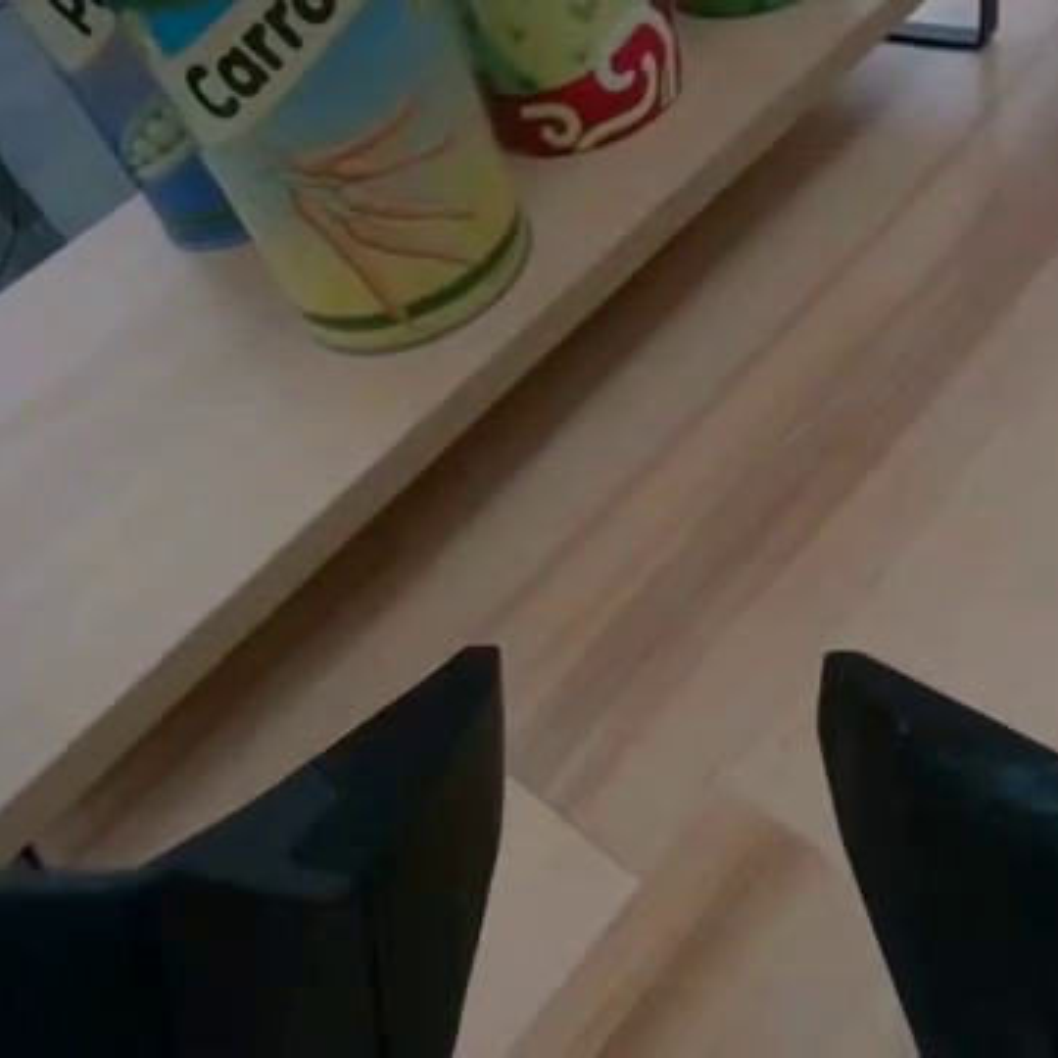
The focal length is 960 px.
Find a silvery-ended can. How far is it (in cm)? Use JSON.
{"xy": [321, 86], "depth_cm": 18.9}
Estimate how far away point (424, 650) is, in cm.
23.7
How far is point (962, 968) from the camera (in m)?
0.075
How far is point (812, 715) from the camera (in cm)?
20.0
